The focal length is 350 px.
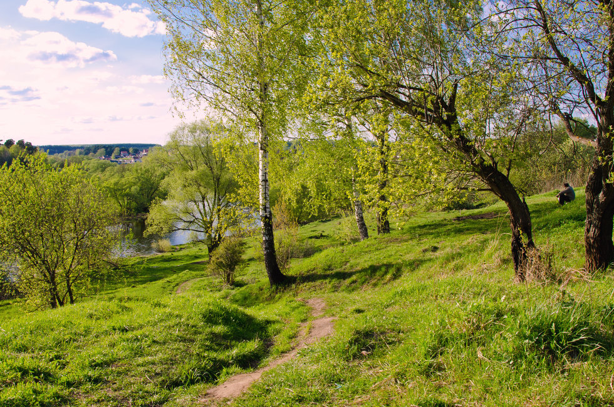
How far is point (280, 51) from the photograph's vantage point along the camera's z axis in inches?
493

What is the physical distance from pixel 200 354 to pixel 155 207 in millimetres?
26854

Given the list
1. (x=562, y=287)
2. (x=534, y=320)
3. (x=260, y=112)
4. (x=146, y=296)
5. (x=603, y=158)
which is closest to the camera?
(x=534, y=320)

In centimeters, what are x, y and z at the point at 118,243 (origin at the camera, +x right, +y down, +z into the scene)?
(-1156, 241, 2166)

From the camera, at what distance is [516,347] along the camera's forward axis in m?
3.82

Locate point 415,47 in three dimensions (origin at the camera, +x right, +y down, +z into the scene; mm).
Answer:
(2686, -3860, 8783)

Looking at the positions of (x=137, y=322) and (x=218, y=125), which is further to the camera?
(x=218, y=125)

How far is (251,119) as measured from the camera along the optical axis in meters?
12.3

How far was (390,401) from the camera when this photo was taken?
12.3 feet

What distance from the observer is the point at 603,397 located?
9.81ft

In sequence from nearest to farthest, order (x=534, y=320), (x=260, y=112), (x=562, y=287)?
1. (x=534, y=320)
2. (x=562, y=287)
3. (x=260, y=112)

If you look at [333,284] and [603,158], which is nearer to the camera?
[603,158]

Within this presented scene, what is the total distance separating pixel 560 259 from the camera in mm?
8437

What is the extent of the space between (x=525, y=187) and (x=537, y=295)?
71.4 feet

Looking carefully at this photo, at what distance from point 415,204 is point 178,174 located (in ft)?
90.4

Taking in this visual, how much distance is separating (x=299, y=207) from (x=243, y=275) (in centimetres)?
1936

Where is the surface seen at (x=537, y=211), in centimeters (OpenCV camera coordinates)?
(933, 33, 1442)

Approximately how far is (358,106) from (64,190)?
15956 millimetres

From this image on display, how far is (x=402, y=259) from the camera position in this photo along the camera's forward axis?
1248 cm

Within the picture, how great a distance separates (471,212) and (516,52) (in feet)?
47.3

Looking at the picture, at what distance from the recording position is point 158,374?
5453 millimetres

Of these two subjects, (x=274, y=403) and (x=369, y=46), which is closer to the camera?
(x=274, y=403)

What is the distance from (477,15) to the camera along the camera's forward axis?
960cm
